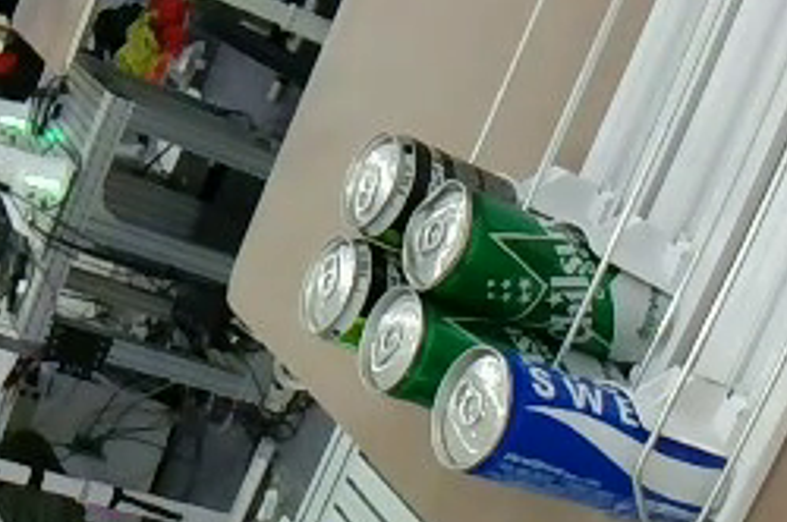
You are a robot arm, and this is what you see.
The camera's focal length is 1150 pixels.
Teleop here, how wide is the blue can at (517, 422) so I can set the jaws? Maybe 4.9 cm.
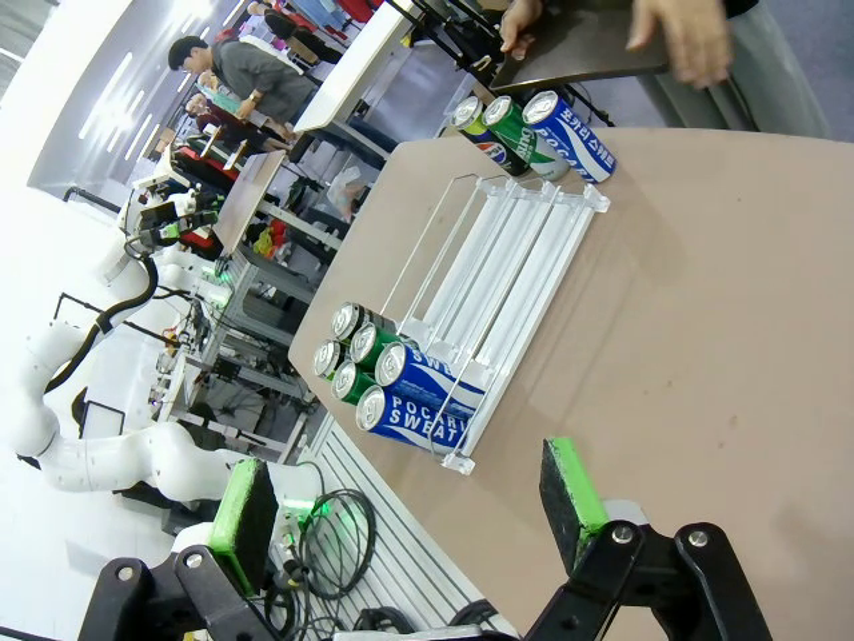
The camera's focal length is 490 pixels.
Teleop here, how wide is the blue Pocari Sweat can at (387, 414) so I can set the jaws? Maybe 4.6 cm.
